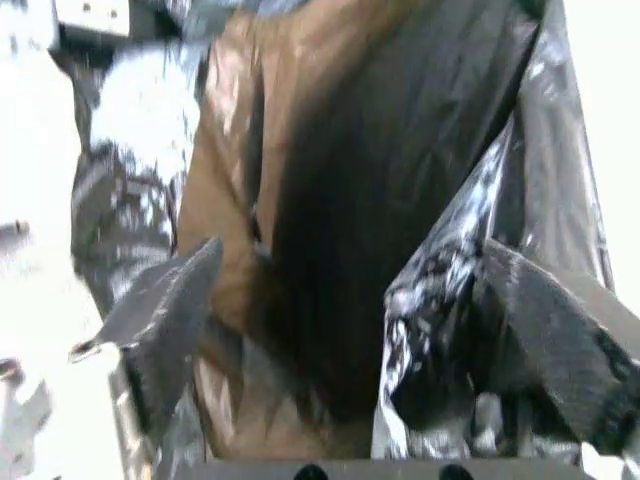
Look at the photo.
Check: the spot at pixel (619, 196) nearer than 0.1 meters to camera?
No
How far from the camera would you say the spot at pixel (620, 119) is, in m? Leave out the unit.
0.230
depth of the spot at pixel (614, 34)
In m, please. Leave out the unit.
0.221
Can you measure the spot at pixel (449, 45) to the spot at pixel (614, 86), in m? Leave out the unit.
0.117
